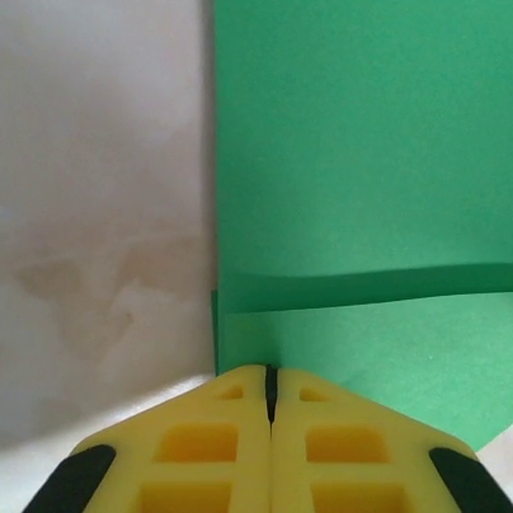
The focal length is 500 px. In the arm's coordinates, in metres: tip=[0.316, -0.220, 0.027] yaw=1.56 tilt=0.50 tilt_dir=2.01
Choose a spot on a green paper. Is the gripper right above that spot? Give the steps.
Green paper: at (450, 80)
Spot straight below the gripper: (251, 369)
Offset right in the image ≈ 0.044 m
Offset up in the image ≈ 0.057 m
Image right, in the arm's axes = (cos(yaw), sin(yaw)) = (cos(1.56), sin(1.56)) = (0.011, 1.000)
Image up, in the arm's axes = (-sin(yaw), cos(yaw)) = (-1.000, 0.011)
Move = offset right × image right + offset up × image up = 0.044 × (0.011, 1.000) + 0.057 × (-1.000, 0.011) = (-0.057, 0.045) m
Target = tip + move = (0.316, -0.220) + (-0.057, 0.045) = (0.259, -0.175) m
Distance to move = √((-0.057)² + 0.045²) = 0.073 m
Lined up (within 0.02 m)? 0.073 ≥ 0.02, so no
